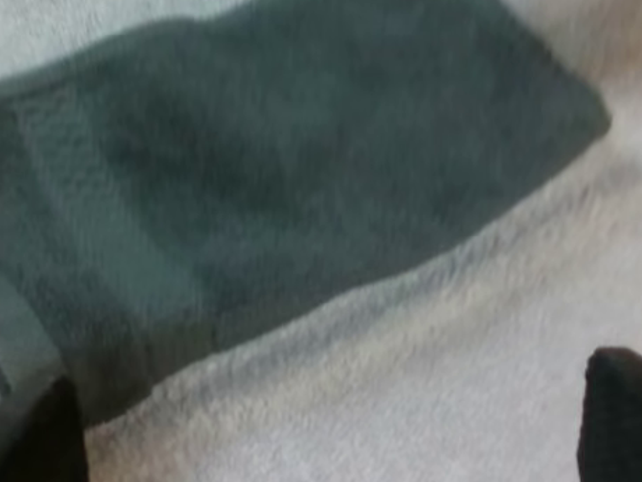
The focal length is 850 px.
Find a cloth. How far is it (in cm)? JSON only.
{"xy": [130, 206], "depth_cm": 33.4}
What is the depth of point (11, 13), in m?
0.338
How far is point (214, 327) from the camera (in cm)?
33.3
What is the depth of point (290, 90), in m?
0.365
